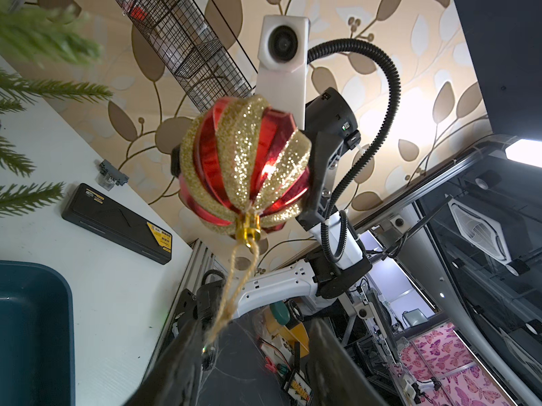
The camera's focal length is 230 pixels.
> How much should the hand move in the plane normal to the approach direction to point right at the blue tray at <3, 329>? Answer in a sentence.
It's 12.9 inches to the left and 7.1 inches down.
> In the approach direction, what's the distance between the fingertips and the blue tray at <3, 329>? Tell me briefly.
Still 5.1 inches.
